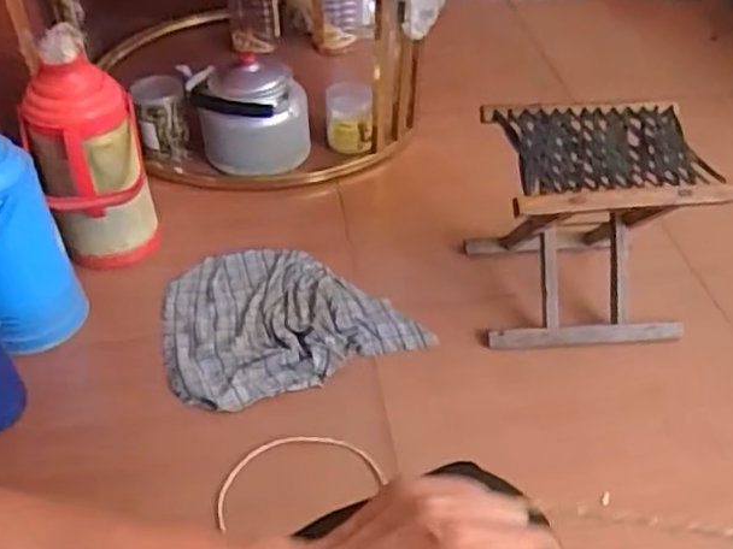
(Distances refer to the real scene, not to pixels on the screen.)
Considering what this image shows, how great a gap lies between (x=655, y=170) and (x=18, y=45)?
0.98 metres

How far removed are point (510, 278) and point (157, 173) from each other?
26.91 inches

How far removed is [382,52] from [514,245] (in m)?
0.52

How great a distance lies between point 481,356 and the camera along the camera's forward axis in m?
1.17

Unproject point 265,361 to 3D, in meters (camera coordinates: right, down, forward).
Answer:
(-0.150, 0.131, 1.138)

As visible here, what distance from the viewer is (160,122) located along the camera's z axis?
142.3 cm

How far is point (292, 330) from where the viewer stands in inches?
46.33

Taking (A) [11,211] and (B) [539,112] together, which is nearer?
(A) [11,211]

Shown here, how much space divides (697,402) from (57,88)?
1.02m

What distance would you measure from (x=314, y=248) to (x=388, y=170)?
0.24 m

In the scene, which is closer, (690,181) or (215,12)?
(690,181)

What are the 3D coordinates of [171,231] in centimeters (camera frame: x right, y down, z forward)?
(-35.3, -7.8, 139.5)

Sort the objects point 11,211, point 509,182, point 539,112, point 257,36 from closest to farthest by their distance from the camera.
point 11,211 < point 539,112 < point 509,182 < point 257,36

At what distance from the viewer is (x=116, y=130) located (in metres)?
1.13

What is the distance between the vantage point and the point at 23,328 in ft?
3.67

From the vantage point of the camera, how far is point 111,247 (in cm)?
130.2

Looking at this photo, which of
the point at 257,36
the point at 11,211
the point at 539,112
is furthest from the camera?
the point at 257,36

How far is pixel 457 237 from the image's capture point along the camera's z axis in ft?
4.43

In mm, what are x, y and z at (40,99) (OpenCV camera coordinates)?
(-466, -251, 1111)

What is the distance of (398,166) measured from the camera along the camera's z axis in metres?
1.47

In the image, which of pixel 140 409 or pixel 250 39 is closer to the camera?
pixel 140 409

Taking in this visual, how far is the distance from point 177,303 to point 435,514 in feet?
3.08

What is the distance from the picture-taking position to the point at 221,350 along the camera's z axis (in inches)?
45.31
